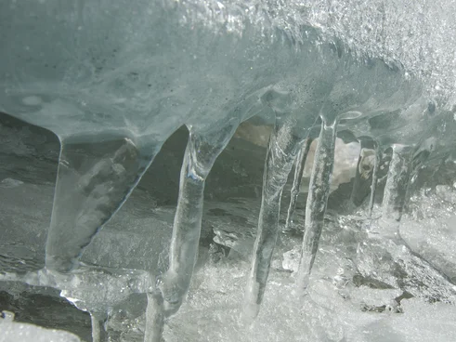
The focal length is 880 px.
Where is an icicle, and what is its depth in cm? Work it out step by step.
Pixel: (270, 209)
Opposite edges: (248, 321), (289, 118)
Size in pixels = √((289 - 248)² + (321 - 118)²) = 207 px
True size ≈ 18.0 cm
Depth = focal length × true size / size in pixels = 880 × 18.0 / 207 = 76.5 cm
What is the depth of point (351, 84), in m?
0.752
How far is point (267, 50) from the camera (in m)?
0.662
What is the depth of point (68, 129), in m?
0.613
